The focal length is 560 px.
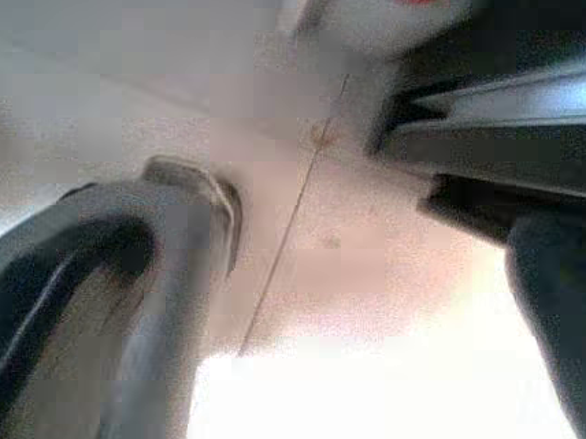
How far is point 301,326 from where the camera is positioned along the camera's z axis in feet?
2.115

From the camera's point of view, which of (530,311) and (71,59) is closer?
(530,311)

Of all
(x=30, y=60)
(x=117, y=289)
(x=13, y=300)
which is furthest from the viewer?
(x=30, y=60)

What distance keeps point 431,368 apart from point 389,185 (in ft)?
0.744

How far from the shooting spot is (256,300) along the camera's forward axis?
64.1 cm

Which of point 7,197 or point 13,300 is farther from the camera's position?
point 7,197

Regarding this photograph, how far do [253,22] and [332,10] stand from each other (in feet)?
0.520

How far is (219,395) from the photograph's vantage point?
0.648 m

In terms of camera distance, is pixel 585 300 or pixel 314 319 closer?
pixel 585 300

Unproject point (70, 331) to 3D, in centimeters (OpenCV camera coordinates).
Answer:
(-2.8, 1.4, 7.2)

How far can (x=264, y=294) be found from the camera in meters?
0.640

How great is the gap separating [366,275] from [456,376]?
0.170 metres

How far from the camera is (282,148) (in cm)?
61.8

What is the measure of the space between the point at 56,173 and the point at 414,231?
40.5cm

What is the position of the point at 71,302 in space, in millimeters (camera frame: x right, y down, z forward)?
(-29, 11, 72)

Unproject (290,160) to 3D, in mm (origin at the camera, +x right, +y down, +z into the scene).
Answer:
(-2, -67, 621)

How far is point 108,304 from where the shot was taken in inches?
3.40

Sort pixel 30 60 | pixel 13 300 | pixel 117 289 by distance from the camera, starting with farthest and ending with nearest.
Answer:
pixel 30 60 → pixel 117 289 → pixel 13 300

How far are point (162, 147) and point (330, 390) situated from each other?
34.1 cm

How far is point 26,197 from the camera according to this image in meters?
0.603

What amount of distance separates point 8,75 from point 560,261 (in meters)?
0.622

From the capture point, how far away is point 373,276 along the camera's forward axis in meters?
0.645

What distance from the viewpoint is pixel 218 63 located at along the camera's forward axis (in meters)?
0.592
